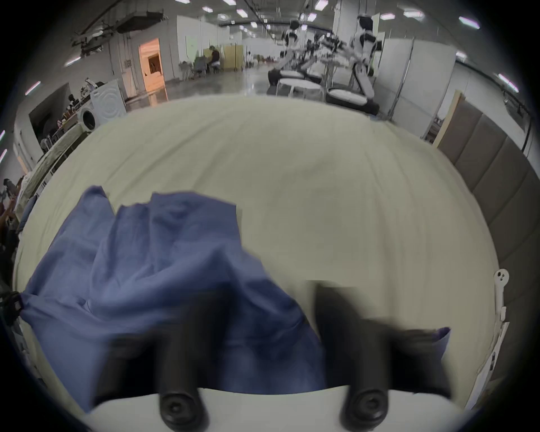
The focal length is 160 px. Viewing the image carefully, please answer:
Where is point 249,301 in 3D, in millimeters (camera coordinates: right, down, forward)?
(-13, 53, 91)

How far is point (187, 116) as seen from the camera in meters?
0.35

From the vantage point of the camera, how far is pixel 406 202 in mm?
198

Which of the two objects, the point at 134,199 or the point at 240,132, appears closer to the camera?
the point at 134,199

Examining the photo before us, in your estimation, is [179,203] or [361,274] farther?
[179,203]

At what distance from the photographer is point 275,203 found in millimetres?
177

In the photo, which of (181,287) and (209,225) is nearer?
(181,287)

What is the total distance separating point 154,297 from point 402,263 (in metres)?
0.24

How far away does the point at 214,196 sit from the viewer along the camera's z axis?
0.18 metres

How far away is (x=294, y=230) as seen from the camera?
15.8 cm

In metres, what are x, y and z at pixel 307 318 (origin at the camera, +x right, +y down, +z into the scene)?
(0.025, 0.068, 0.091)

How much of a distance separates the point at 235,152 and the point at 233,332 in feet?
0.77

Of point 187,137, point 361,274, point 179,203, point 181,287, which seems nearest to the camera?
point 181,287

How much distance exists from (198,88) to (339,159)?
15.571ft

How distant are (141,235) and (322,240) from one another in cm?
18.3

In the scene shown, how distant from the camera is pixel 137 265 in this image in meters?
0.10

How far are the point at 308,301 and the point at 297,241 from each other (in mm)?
57

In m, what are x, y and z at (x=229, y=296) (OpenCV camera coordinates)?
(-0.025, 0.050, 0.091)

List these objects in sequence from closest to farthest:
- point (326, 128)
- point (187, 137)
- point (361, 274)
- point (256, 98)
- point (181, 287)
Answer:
point (181, 287), point (361, 274), point (187, 137), point (326, 128), point (256, 98)

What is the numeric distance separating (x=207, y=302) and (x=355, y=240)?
0.15m

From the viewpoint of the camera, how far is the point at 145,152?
0.787ft

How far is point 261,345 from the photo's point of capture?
7.9 centimetres

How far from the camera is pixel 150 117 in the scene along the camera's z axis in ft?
1.25
